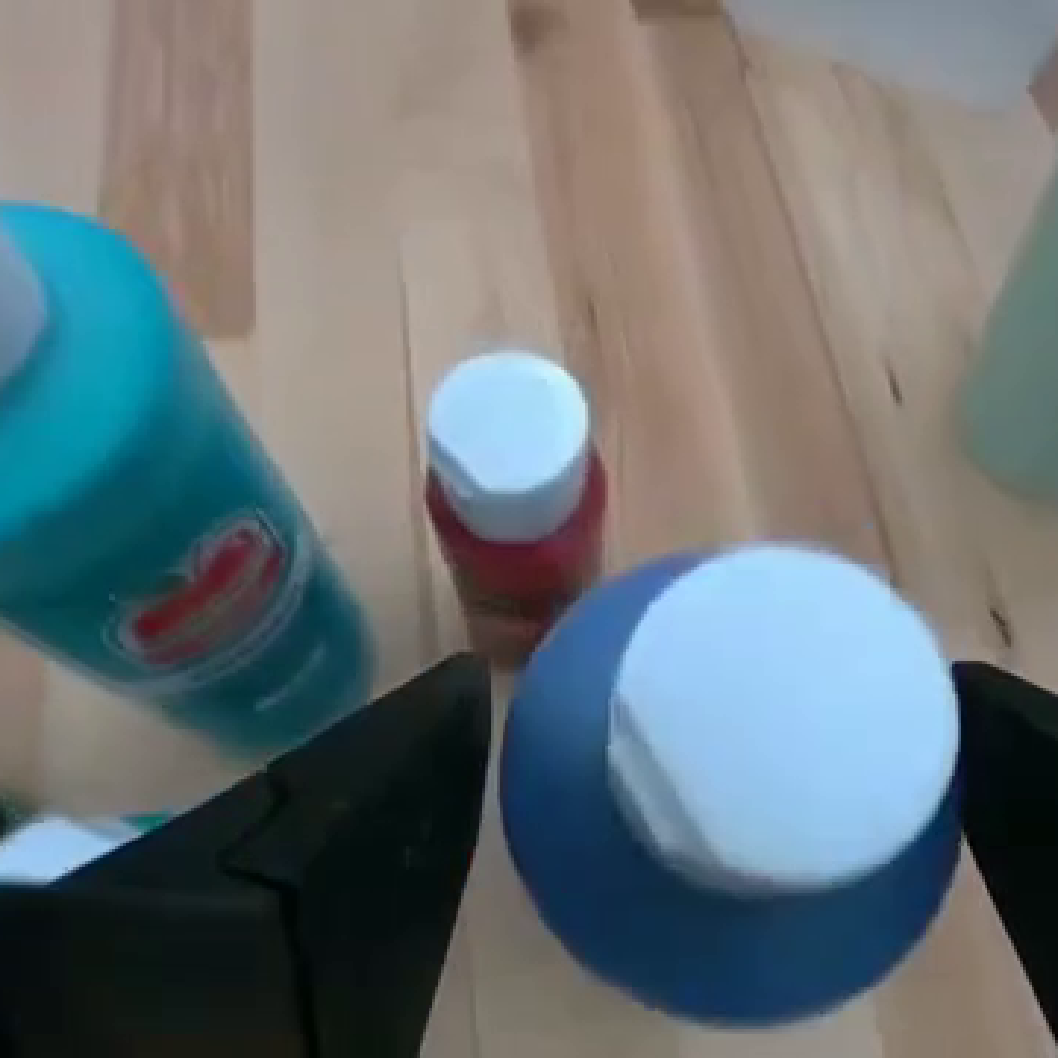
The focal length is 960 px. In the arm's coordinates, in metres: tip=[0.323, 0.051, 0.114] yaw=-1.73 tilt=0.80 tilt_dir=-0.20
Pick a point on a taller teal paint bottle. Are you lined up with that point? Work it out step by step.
Taller teal paint bottle: pixel (16, 468)
Spot straight below the gripper: (726, 696)
Gap right in the image ≈ -0.081 m
Gap up in the image ≈ 0.021 m
Image right, in the arm's axes = (cos(yaw), sin(yaw)) = (cos(-1.73), sin(-1.73)) = (-0.159, -0.987)
Image up, in the arm's axes = (-sin(yaw), cos(yaw)) = (0.987, -0.159)
Move = gap right × image right + gap up × image up = -0.081 × (-0.159, -0.987) + 0.021 × (0.987, -0.159) = (0.034, 0.077) m
New position = tip + move = (0.323, 0.051) + (0.034, 0.077) = (0.357, 0.128) m
Length of the move = √(0.034² + 0.077²) = 0.084 m
Lined up (within 0.02 m)? 0.084 ≥ 0.02, so no
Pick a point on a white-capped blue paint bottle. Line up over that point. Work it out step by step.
White-capped blue paint bottle: pixel (727, 780)
Spot straight below the gripper: (726, 696)
Gap right in the image ≈ -0.005 m
Gap up in the image ≈ -0.016 m
Image right, in the arm's axes = (cos(yaw), sin(yaw)) = (cos(-1.73), sin(-1.73)) = (-0.159, -0.987)
Image up, in the arm's axes = (-sin(yaw), cos(yaw)) = (0.987, -0.159)
Move = gap right × image right + gap up × image up = -0.005 × (-0.159, -0.987) + (-0.016) × (0.987, -0.159) = (-0.015, 0.007) m
New position = tip + move = (0.323, 0.051) + (-0.015, 0.007) = (0.308, 0.058) m
Length of the move = √((-0.015)² + 0.007²) = 0.017 m
Lined up already (within 0.02 m)? 0.017 < 0.02, so yes
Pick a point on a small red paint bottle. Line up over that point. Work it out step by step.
Small red paint bottle: pixel (509, 492)
Spot straight below the gripper: (726, 696)
Gap right in the image ≈ -0.030 m
Gap up in the image ≈ 0.041 m
Image right, in the arm's axes = (cos(yaw), sin(yaw)) = (cos(-1.73), sin(-1.73)) = (-0.159, -0.987)
Image up, in the arm's axes = (-sin(yaw), cos(yaw)) = (0.987, -0.159)
Move = gap right × image right + gap up × image up = -0.030 × (-0.159, -0.987) + 0.041 × (0.987, -0.159) = (0.045, 0.023) m
New position = tip + move = (0.323, 0.051) + (0.045, 0.023) = (0.368, 0.074) m
Length of the move = √(0.045² + 0.023²) = 0.051 m
Lined up already (within 0.02 m)? 0.051 ≥ 0.02, so no
